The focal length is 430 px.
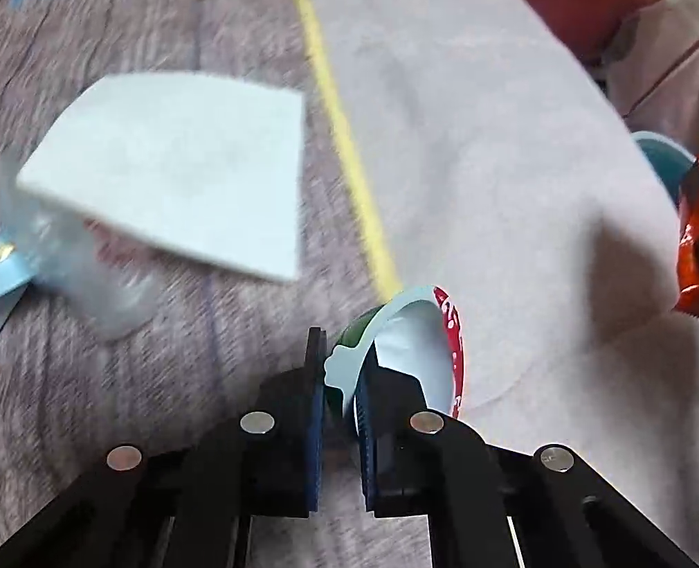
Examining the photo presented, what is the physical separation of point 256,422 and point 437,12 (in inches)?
14.32

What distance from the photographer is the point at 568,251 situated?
0.752 feet

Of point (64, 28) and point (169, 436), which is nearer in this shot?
point (169, 436)

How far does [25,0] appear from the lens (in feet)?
0.86

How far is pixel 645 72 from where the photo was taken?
450 millimetres

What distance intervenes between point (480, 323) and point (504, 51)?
242mm

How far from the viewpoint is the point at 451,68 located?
279mm

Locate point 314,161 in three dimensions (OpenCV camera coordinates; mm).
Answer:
(-20, -69, 231)

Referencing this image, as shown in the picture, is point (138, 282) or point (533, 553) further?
point (138, 282)

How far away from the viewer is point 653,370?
0.674 feet

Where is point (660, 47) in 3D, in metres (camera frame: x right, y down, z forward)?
(0.449, -0.315, 0.410)

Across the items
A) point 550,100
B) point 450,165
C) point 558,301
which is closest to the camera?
point 558,301

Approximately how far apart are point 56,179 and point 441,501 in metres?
0.16

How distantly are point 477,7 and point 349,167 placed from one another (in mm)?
250

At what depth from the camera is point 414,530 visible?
161 mm

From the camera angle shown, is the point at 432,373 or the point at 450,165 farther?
the point at 450,165

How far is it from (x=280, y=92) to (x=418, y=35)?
0.436ft

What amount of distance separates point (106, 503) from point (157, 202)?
0.441 feet

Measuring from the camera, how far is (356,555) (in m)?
0.15

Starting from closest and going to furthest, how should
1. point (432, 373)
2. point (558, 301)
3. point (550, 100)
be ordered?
point (432, 373)
point (558, 301)
point (550, 100)

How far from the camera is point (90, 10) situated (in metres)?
0.27

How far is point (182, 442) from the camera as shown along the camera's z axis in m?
0.16

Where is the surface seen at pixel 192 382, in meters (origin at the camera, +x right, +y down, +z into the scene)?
(-0.068, 0.044, 0.173)
